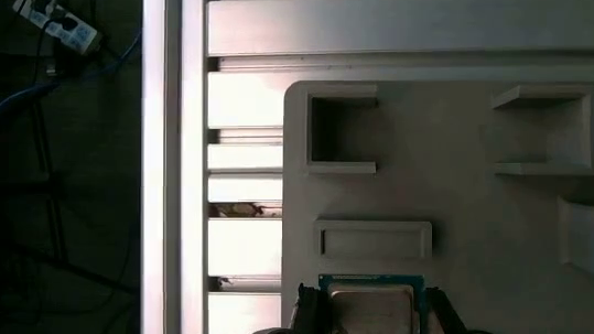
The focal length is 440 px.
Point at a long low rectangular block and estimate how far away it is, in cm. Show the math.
Pixel: (374, 240)
Opposite edges: (316, 238), (431, 241)
Apparent span = √((431 − 316)² + (241 − 238)²) = 115 px
Physical span ≈ 5.6 cm
Depth = focal length × physical span ÷ apparent span = 440 × 5.6 ÷ 115 = 21.4 cm
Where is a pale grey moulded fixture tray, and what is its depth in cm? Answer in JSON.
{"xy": [498, 245], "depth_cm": 22.1}
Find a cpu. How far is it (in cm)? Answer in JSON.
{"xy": [371, 330], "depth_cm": 14.6}
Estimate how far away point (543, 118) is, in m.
0.222
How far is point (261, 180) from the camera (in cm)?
23.6
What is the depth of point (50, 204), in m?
1.101
